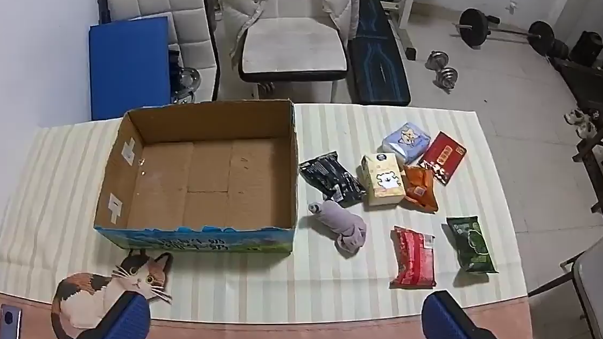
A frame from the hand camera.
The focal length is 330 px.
Question: If one sentence says the red pack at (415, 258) is not left of centre and another says the red pack is not right of centre, which sentence is correct, the second or the first?
Answer: The first.

Question: Where would you grab the red pack, its left or right side, to pull it out toward the nearest side edge of the image?
Answer: Right.

